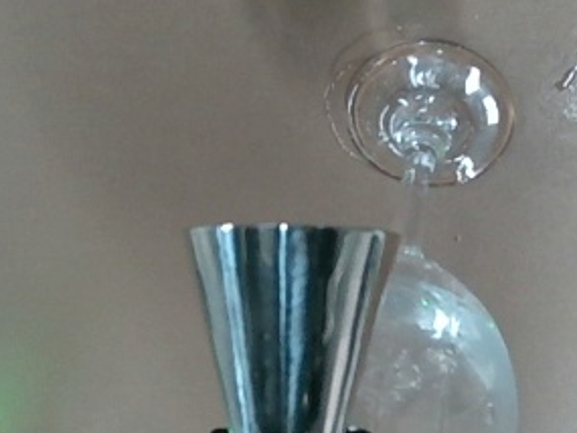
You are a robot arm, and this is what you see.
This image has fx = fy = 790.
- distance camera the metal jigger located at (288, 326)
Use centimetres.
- about 13.2cm
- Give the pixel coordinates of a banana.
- This image doesn't seem to have a banana in it.
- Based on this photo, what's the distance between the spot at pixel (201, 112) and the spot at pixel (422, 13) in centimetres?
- about 10.9cm
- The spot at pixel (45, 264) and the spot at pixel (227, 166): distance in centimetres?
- about 14.2cm
